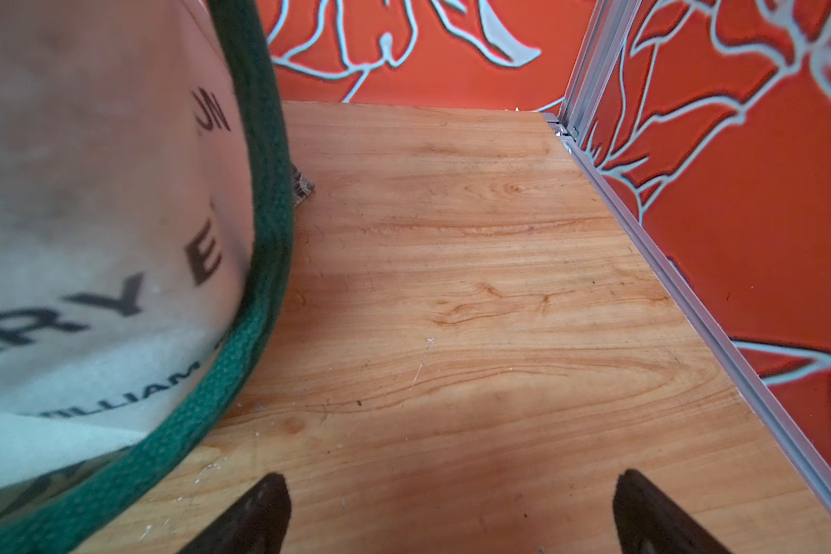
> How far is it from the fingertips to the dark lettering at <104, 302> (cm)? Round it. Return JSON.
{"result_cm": 10}
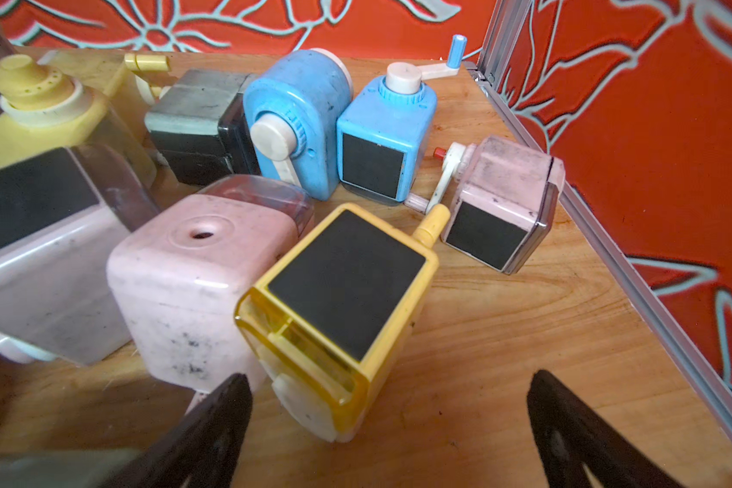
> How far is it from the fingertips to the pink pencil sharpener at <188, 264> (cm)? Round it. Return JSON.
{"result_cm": 8}
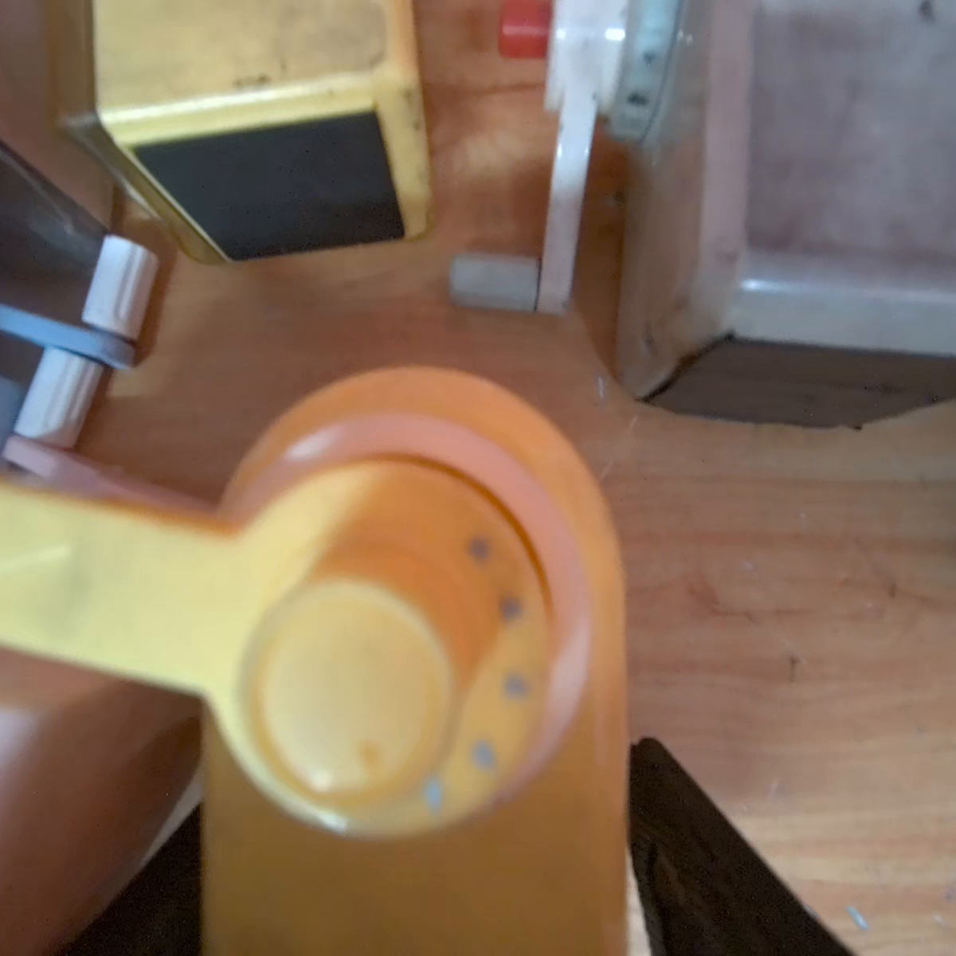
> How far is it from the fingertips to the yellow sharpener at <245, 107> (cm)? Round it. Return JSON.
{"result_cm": 11}
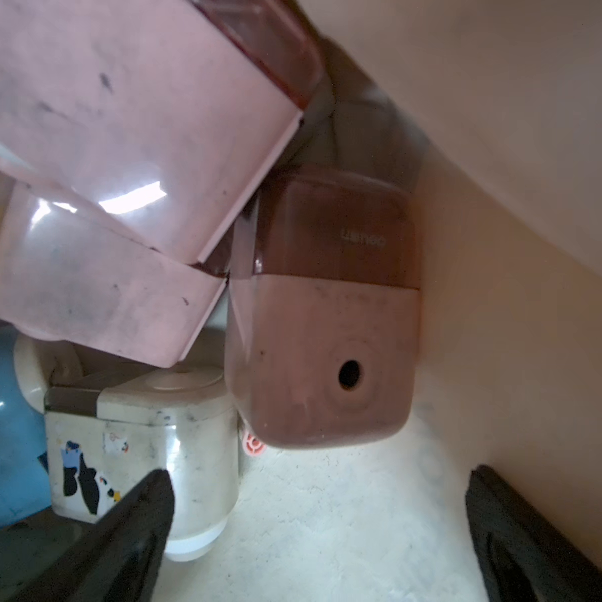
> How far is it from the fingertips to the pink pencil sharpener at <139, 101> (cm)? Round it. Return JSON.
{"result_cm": 10}
